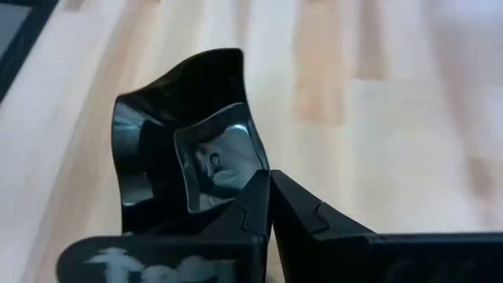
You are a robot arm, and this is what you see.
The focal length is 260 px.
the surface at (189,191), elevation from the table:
5.0 cm
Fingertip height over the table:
7.3 cm
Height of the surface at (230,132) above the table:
6.7 cm
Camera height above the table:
18.0 cm
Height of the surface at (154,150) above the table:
5.1 cm
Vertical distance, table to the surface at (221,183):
5.9 cm
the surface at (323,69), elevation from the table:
0.0 cm
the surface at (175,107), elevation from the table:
6.5 cm
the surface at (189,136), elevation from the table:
6.0 cm
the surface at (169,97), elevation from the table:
6.7 cm
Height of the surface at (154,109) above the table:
6.1 cm
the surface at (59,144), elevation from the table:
0.0 cm
